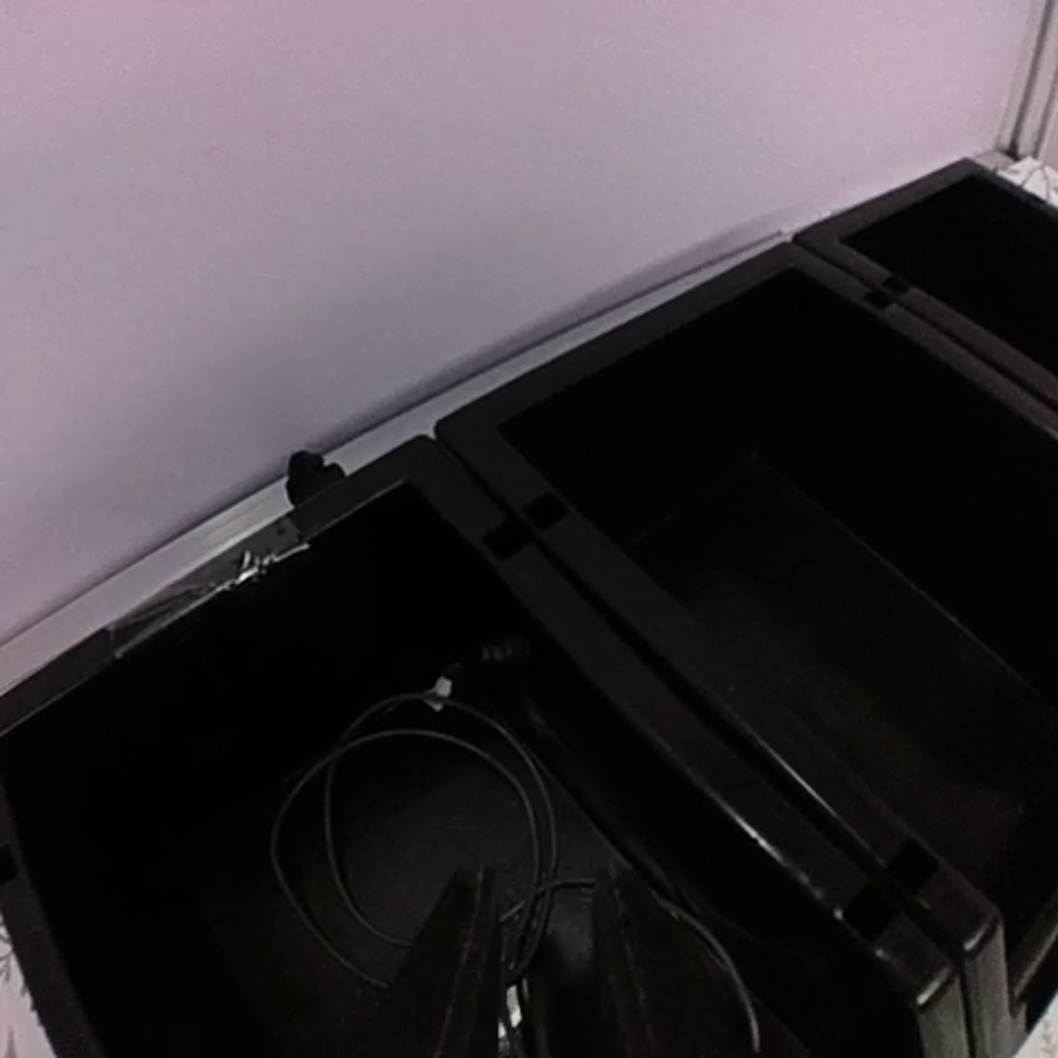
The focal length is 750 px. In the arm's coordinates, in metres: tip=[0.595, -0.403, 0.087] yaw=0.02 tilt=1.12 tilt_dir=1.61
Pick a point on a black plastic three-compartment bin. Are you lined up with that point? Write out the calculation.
Black plastic three-compartment bin: at (867, 622)
Spot straight below the gripper: (561, 955)
Gap right in the image: about 0.092 m
Gap up in the image: about 0.087 m
Image right, in the arm's axes = (cos(yaw), sin(yaw)) = (cos(0.02), sin(0.02)) = (1.000, 0.020)
Image up, in the arm's axes = (-sin(yaw), cos(yaw)) = (-0.020, 1.000)
Move = gap right * image right + gap up * image up = 0.092 * (1.000, 0.020) + 0.087 * (-0.020, 1.000) = (0.090, 0.089) m
New position = tip + move = (0.595, -0.403) + (0.090, 0.089) = (0.685, -0.314) m
Length of the move = sqrt(0.090^2 + 0.089^2) = 0.127 m
Lined up (within 0.02 m)? 0.127 >= 0.02, so no
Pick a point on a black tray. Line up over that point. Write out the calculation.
Black tray: at (887, 563)
Spot straight below the gripper: (561, 955)
Gap right in the image: about 0.103 m
Gap up in the image: about 0.106 m
Image right, in the arm's axes = (cos(yaw), sin(yaw)) = (cos(0.02), sin(0.02)) = (1.000, 0.020)
Image up, in the arm's axes = (-sin(yaw), cos(yaw)) = (-0.020, 1.000)
Move = gap right * image right + gap up * image up = 0.103 * (1.000, 0.020) + 0.106 * (-0.020, 1.000) = (0.101, 0.108) m
New position = tip + move = (0.595, -0.403) + (0.101, 0.108) = (0.696, -0.295) m
Length of the move = sqrt(0.101^2 + 0.108^2) = 0.148 m
Lined up already (within 0.02 m)? 0.148 >= 0.02, so no
